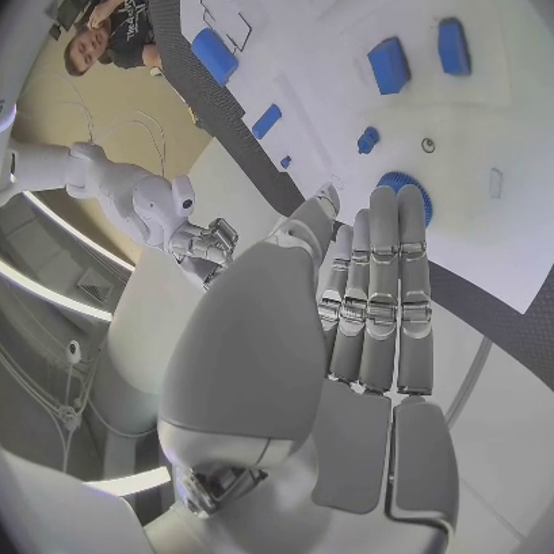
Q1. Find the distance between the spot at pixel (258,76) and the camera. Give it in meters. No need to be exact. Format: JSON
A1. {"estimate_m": 0.17}

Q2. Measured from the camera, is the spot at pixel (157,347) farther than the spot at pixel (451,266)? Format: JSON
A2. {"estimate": true}

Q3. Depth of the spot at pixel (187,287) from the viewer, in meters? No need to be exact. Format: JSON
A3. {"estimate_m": 1.14}

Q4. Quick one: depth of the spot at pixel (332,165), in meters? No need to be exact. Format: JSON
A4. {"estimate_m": 0.21}

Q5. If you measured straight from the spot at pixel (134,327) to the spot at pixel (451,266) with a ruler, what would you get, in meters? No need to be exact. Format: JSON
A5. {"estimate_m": 1.54}

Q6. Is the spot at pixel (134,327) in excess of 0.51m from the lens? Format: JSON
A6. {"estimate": true}

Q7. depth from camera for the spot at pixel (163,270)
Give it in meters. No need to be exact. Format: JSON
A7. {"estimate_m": 1.05}

